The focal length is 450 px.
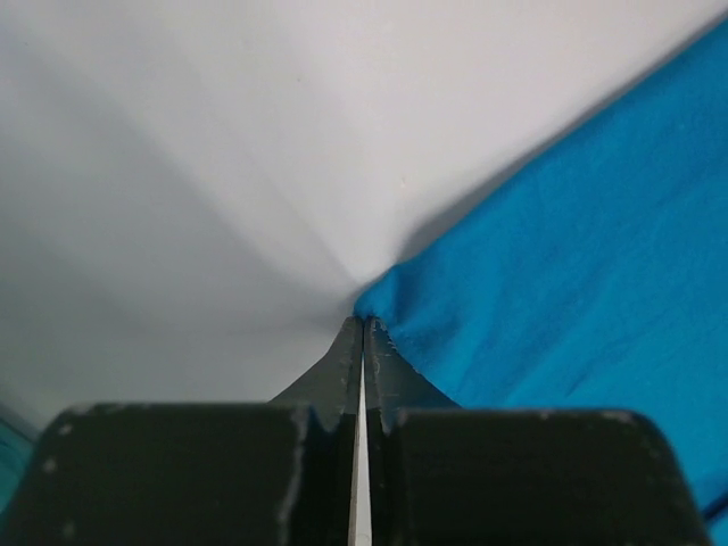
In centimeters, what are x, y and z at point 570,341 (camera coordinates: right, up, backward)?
(7.3, -2.4, -16.0)

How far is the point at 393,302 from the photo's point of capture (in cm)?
15.0

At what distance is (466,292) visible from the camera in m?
0.149

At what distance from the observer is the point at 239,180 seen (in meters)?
0.130

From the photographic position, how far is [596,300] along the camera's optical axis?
0.507 ft

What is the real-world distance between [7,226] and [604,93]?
18.0 centimetres

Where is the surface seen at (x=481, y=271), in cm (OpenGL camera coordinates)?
(3.8, 0.2, -14.7)

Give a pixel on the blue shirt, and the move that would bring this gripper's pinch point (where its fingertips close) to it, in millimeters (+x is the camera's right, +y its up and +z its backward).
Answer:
(568,262), offset (69, 22, 2)

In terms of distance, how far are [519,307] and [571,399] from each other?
0.160 ft

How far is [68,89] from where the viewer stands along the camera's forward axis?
117mm

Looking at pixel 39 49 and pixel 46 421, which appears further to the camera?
pixel 46 421

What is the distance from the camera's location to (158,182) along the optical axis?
128 millimetres

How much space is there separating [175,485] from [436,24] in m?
0.124

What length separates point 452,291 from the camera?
0.149m

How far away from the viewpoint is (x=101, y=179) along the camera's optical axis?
127 millimetres

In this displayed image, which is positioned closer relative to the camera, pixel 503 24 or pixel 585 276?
pixel 503 24

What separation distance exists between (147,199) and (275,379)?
0.242 feet

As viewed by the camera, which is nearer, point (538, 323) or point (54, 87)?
point (54, 87)
